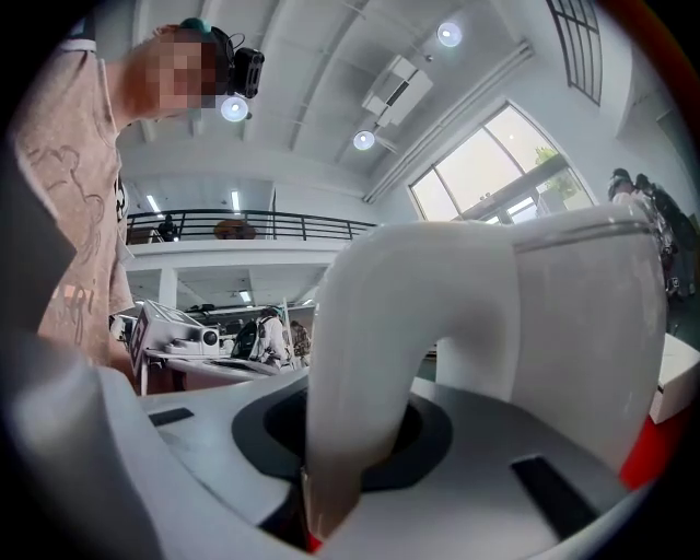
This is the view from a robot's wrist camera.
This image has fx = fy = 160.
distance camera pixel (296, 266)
~2951 millimetres
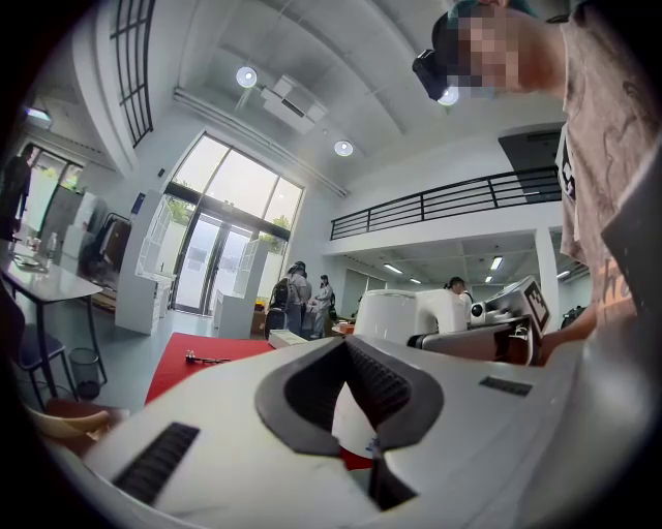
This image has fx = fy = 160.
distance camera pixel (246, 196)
~3156 millimetres
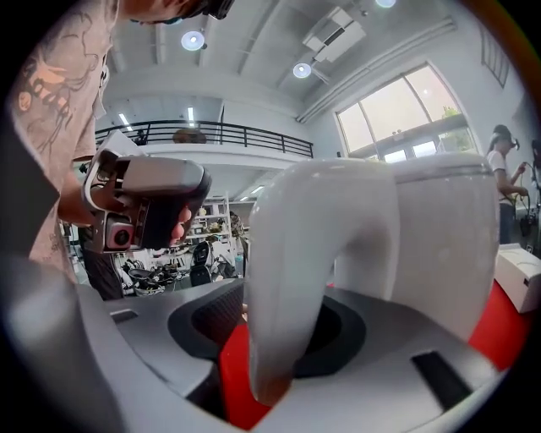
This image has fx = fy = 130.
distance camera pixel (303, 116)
~3309 millimetres
